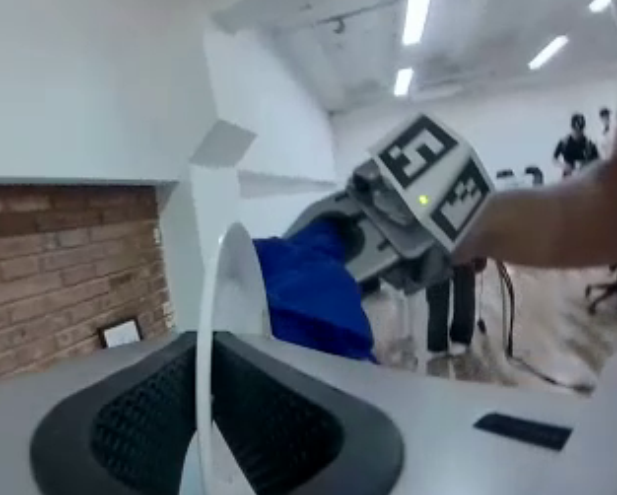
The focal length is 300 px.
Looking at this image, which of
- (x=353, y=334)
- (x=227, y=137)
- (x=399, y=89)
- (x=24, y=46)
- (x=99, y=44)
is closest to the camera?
(x=353, y=334)

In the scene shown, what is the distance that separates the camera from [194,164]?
1064 millimetres

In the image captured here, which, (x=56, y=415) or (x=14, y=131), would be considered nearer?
(x=56, y=415)

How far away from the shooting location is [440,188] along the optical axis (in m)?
0.209

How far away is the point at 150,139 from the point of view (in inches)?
35.12

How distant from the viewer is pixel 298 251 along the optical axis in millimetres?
247

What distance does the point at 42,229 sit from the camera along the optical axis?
604 mm

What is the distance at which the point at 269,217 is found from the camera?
233.1 centimetres

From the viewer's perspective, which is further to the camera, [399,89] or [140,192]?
[399,89]

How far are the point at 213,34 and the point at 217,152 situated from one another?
0.523 meters

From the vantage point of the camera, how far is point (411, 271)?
28.0 cm

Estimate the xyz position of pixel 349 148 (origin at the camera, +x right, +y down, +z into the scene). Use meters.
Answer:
(0.825, -1.783, 5.515)

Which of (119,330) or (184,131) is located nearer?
(119,330)

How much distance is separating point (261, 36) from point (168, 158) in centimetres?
204.8

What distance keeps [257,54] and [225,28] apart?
3.703 ft

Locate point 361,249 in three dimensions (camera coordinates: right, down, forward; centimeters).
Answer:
(4.3, 0.2, 25.6)

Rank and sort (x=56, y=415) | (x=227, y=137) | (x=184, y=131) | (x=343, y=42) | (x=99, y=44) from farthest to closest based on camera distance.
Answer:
(x=343, y=42) → (x=227, y=137) → (x=184, y=131) → (x=99, y=44) → (x=56, y=415)

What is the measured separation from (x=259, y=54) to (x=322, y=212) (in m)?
2.452

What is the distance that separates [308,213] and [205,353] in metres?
0.212

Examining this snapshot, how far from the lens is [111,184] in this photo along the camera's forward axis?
80.2 cm

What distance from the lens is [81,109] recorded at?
59.5cm

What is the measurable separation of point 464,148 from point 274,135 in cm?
216.3

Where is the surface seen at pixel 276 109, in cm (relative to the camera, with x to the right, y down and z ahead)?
(-21.6, -114.7, 234.0)
